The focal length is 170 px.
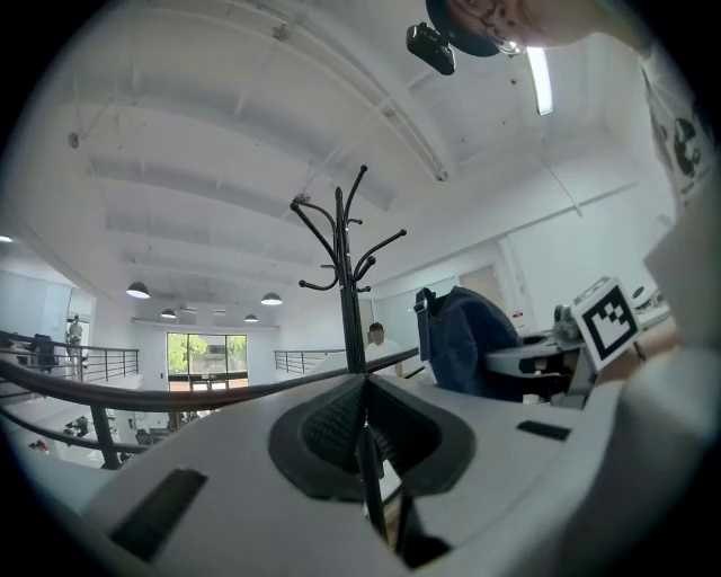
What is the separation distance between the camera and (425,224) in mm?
2677

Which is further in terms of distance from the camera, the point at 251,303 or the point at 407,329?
the point at 251,303

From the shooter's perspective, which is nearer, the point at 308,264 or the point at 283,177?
the point at 283,177

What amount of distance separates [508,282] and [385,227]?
3.021 m

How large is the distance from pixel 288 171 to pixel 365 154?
3.985ft

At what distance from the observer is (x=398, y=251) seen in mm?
2965

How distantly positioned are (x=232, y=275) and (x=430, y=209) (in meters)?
5.234

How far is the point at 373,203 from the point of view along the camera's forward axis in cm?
295.4

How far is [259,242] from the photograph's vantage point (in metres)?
3.667

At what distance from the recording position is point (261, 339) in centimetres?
546.8

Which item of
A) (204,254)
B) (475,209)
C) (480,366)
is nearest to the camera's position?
(480,366)

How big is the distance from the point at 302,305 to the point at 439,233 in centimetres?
439.6

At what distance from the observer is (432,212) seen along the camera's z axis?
2.607 metres

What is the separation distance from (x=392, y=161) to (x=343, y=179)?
0.851 m

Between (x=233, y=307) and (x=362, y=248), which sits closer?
(x=362, y=248)

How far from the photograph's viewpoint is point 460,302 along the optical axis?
208mm

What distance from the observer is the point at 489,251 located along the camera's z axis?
3.281 meters

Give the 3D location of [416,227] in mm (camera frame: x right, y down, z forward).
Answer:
(941, -1073, 2782)

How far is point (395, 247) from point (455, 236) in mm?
1055

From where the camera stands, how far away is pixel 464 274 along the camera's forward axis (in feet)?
13.223

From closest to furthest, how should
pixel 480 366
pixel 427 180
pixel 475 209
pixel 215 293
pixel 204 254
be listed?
1. pixel 480 366
2. pixel 475 209
3. pixel 427 180
4. pixel 204 254
5. pixel 215 293

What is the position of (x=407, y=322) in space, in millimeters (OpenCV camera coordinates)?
(1213, 918, 4428)

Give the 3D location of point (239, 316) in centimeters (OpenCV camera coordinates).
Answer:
(-425.7, 95.2, 512.6)
